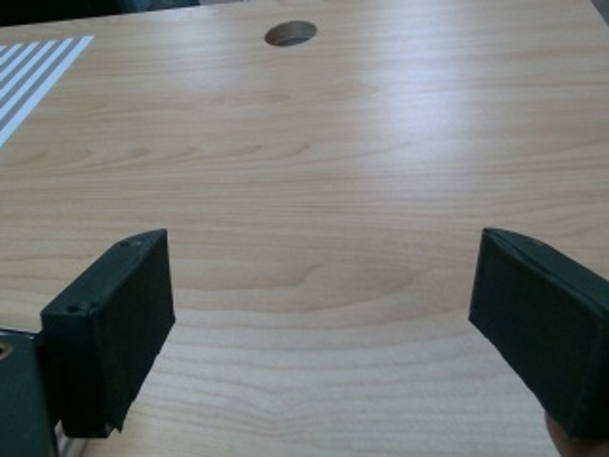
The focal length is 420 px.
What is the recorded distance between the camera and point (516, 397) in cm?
16.6

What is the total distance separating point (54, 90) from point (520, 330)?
1.420 feet

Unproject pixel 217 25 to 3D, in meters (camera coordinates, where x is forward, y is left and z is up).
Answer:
(0.417, 0.089, 0.207)

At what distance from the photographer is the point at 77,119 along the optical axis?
1.117 feet

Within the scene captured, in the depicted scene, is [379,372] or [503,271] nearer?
[503,271]

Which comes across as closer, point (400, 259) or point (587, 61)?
point (400, 259)

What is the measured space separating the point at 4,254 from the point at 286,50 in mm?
269

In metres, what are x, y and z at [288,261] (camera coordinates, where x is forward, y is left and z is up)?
(0.220, 0.009, -0.018)

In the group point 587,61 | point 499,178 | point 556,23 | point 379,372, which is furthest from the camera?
point 556,23

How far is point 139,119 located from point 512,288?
31.5 cm

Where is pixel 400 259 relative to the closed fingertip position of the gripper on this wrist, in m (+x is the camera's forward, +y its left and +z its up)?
(0.099, -0.044, -0.009)

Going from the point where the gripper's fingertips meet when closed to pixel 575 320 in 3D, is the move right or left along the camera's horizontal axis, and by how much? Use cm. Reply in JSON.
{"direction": "right", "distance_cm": 4.0}

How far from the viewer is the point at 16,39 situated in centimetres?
47.2

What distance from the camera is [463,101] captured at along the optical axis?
0.28m

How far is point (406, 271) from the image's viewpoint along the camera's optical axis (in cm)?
20.8

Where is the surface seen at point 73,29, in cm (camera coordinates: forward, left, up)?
(46.7, 26.9, 23.1)

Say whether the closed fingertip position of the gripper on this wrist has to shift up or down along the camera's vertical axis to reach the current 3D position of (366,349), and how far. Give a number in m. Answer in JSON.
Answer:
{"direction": "down", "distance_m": 0.047}

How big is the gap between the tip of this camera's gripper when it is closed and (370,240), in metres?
0.11

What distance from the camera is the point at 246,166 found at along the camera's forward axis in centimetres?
27.3

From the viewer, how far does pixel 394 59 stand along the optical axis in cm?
33.0

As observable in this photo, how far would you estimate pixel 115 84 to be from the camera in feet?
1.21

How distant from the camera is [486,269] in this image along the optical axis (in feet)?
0.31

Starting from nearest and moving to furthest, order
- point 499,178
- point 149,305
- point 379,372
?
point 149,305, point 379,372, point 499,178

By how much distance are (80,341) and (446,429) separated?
0.478 ft

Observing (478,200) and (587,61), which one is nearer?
(478,200)

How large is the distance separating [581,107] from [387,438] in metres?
0.24

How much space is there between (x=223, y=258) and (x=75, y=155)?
6.66 inches
